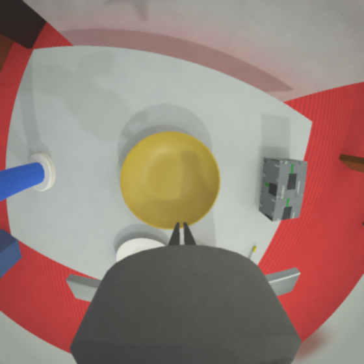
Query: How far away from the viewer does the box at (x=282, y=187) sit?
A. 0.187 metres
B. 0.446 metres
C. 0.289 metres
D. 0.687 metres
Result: C
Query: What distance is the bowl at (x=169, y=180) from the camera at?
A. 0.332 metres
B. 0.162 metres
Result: A
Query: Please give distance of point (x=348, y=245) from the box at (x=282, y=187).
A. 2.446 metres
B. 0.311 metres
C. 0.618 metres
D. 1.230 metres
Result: A
